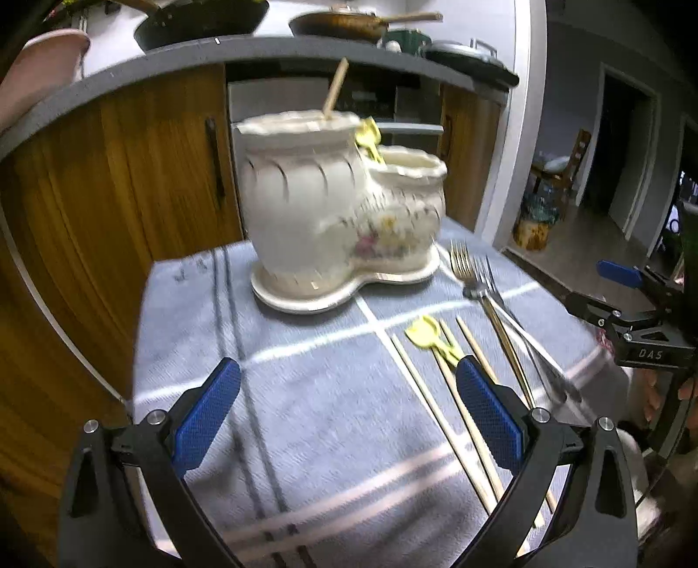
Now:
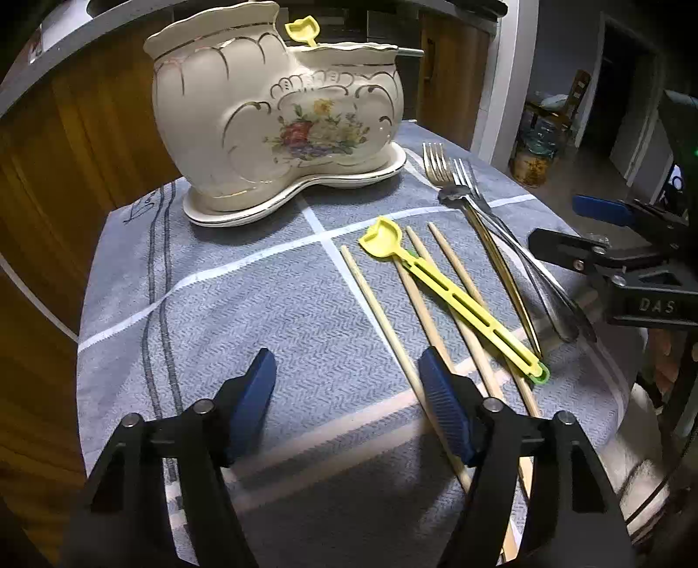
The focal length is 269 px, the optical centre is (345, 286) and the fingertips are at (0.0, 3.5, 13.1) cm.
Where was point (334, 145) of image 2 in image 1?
[391, 252]
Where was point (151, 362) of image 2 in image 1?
[237, 423]
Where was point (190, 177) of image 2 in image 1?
[266, 261]
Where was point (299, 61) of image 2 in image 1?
[373, 178]
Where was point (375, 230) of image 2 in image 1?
[419, 325]
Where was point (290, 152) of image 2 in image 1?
[358, 256]
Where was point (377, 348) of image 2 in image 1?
[424, 416]
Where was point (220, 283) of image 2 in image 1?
[295, 360]
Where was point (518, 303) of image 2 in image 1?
[522, 379]
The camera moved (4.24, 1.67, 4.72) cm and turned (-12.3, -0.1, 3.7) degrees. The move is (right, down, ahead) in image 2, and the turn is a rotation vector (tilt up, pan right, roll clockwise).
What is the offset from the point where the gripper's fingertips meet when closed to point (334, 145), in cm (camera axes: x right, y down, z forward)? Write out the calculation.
Match in image 1: (391, 252)
Lens distortion: noticeable, but triangulation still works here
Corrected for the turn = (391, 252) rotated by (12.3, 0.1, -3.7) degrees = (390, 188)
Disparity in x = 390 - 334 = 56 px
Pixels from centre = 390 - 345 = 45 px
Depth = (focal length * move right - pixels from centre * move ahead) / disparity = (269 * 4.24 - 45 * 4.72) / 56 = (1140.56 - 212.4) / 56 = 928.16 / 56 = 16.6 cm
Right of the camera ~ -0.8 cm
Down from the camera ~ -9.6 cm
From the fingertips = (right, down, depth) - fingertips = (-0.8, -9.6, 16.6) - (0.0, 3.5, 13.1) = (-0.8, -13.1, 3.5) cm
Between the fingers? no
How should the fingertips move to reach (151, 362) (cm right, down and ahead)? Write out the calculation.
Match in image 1: (237, 423)
Lens distortion: too large to triangulate
Depth ~ 12.0 cm
Right of the camera ~ -11.1 cm
Down from the camera ~ 4.3 cm
From the fingertips = (right, down, depth) - fingertips = (-11.1, 4.3, 12.0) - (0.0, 3.5, 13.1) = (-11.1, 0.8, -1.1) cm
Between the fingers? no
